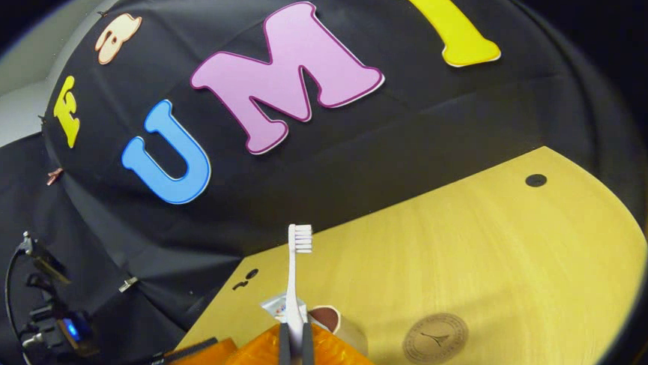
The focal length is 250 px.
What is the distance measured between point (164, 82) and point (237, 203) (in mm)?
469

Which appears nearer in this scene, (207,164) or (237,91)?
(237,91)

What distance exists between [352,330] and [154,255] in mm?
938

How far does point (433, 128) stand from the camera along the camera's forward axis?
519 mm

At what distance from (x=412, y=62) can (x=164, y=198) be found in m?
0.850

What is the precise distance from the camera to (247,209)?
705 millimetres

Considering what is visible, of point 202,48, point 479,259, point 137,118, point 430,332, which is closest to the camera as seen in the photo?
point 430,332

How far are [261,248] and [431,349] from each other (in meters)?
0.697

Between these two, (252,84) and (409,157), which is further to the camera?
(409,157)

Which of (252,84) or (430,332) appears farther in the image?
(252,84)

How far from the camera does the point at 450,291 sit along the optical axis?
0.294 meters

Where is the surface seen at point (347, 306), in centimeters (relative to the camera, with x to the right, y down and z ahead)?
(5.1, 25.5, 38.7)

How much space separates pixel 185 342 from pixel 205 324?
10.4 cm

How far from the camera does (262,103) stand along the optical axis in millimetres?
529

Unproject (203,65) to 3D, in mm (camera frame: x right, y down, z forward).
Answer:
(-271, -343, 473)

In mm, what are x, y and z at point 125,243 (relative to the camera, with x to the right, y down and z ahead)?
(-875, 273, 765)

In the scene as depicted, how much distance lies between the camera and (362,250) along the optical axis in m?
0.537

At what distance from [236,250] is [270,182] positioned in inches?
14.73

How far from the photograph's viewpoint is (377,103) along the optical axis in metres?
0.509

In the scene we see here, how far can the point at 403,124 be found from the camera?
20.75 inches

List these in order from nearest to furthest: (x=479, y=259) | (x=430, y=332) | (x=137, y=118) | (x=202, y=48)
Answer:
1. (x=430, y=332)
2. (x=479, y=259)
3. (x=202, y=48)
4. (x=137, y=118)

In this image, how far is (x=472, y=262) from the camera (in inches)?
12.62

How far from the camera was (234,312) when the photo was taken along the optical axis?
1.825 ft
